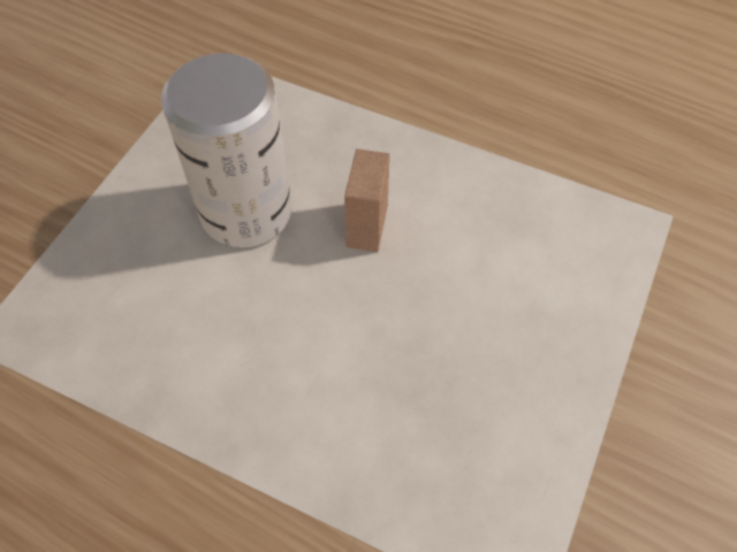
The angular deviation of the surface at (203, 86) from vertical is 90 degrees.
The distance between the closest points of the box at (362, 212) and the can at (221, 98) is 43 millimeters.
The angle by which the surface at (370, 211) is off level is 90 degrees.
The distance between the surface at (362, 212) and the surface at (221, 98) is 114 millimeters.
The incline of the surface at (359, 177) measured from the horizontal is 0 degrees.
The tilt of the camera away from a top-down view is 31 degrees.
